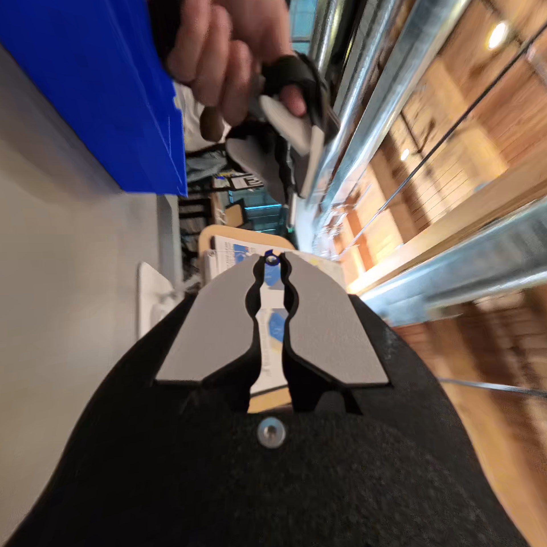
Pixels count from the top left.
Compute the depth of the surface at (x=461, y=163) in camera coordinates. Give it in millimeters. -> 2274 millimeters
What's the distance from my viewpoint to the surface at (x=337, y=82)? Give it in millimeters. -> 4337 millimeters
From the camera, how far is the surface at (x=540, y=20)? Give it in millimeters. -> 1820 millimeters
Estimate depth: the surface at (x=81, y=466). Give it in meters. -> 0.047 meters
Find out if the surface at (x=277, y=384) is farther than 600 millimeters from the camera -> no
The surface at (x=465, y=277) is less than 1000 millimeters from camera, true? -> no
